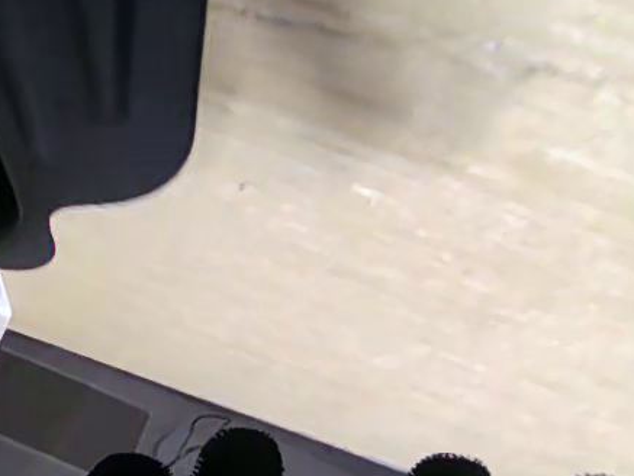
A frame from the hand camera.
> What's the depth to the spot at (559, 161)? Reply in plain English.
Measured from the camera, the spot at (559, 161) is 199 mm away.
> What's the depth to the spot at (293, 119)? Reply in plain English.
Measured from the camera, the spot at (293, 119) is 205 mm away.
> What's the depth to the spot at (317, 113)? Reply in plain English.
Measured from the camera, the spot at (317, 113) is 201 mm away.
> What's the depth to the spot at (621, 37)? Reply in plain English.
Measured from the camera, the spot at (621, 37) is 166 mm away.
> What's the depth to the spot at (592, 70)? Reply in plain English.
Measured from the camera, the spot at (592, 70) is 174 mm away.
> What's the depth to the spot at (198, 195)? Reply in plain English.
Measured from the camera, the spot at (198, 195) is 246 mm away.
